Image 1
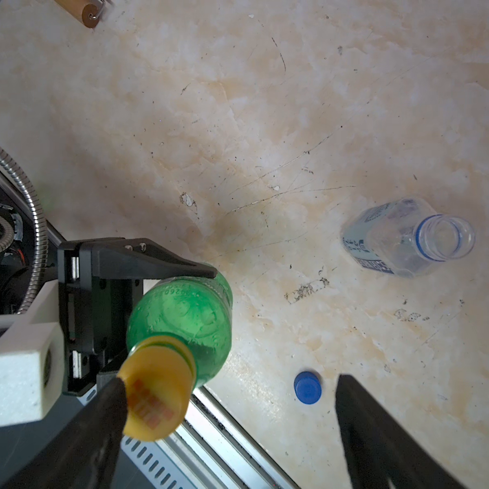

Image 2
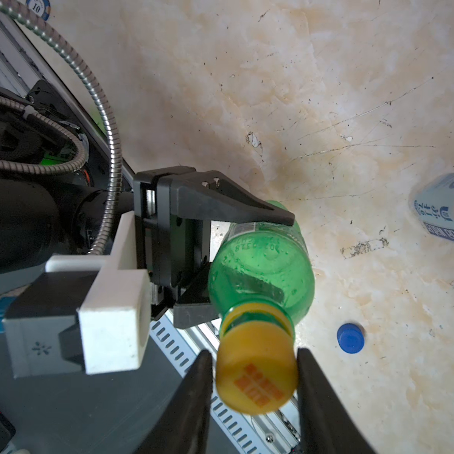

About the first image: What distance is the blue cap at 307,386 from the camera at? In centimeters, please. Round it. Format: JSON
{"value_cm": 33}

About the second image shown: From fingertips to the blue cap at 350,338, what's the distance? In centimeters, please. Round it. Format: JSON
{"value_cm": 27}

